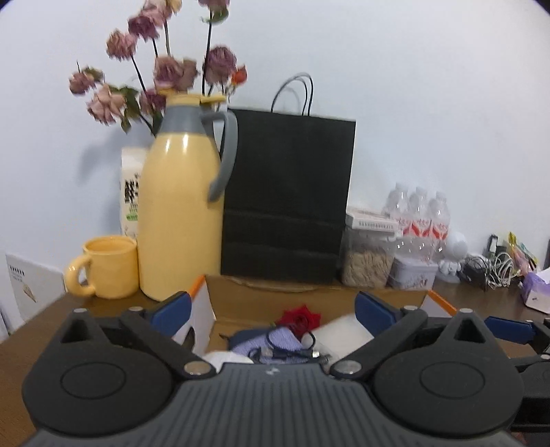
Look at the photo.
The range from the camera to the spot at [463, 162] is 0.559 meters.
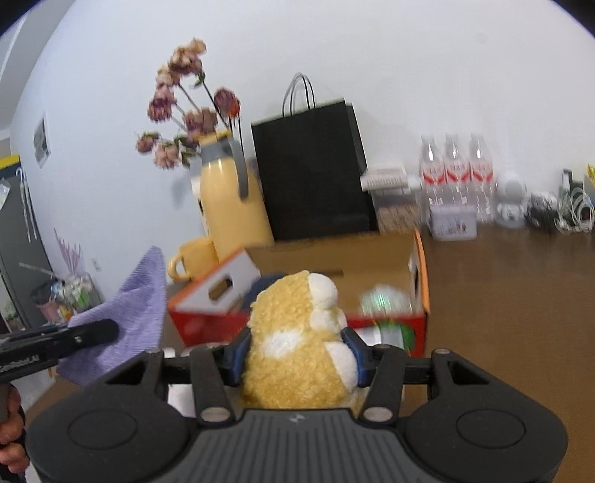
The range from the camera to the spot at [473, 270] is 0.395 meters.
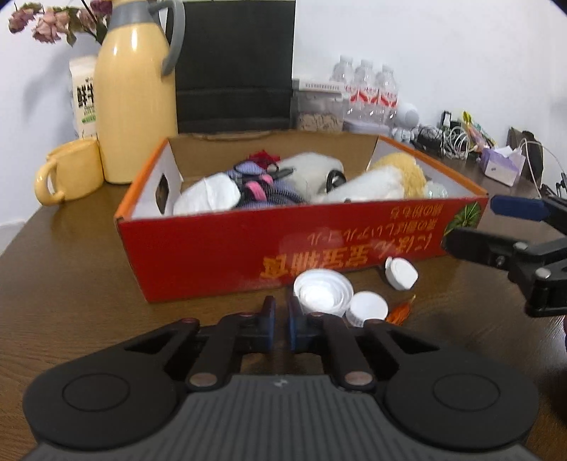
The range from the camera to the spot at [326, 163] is 0.310 meters.
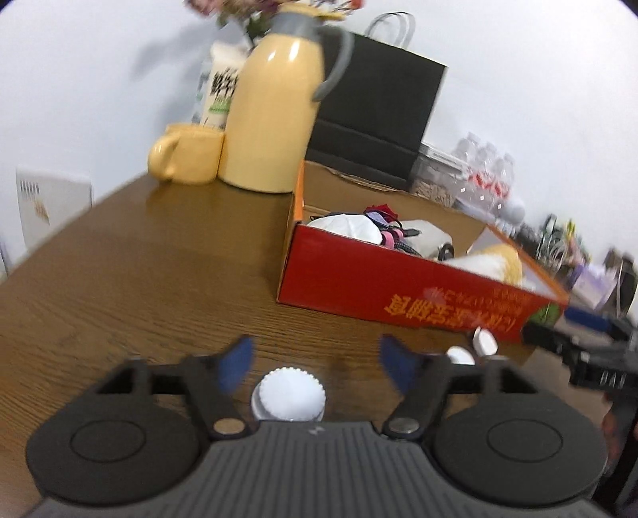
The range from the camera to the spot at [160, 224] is 0.288 meters.
